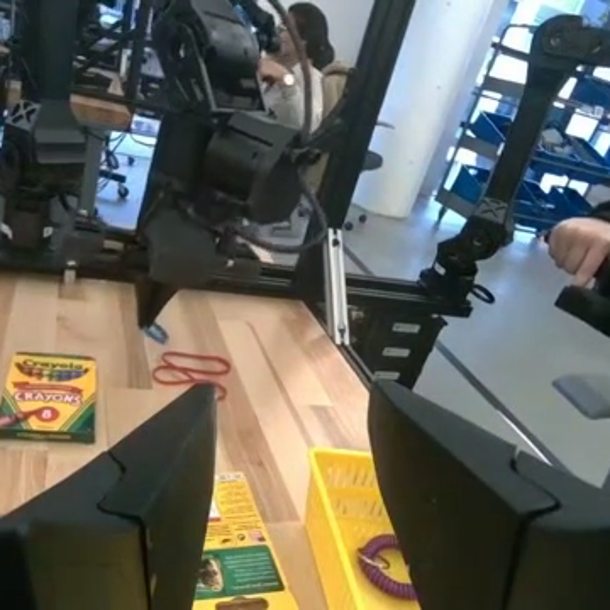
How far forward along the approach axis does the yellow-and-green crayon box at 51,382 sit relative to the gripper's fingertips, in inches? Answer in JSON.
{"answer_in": 12.1}
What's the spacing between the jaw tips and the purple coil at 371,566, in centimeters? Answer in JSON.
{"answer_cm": 30.7}
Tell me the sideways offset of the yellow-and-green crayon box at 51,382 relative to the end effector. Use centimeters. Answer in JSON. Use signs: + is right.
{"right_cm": -17.5}
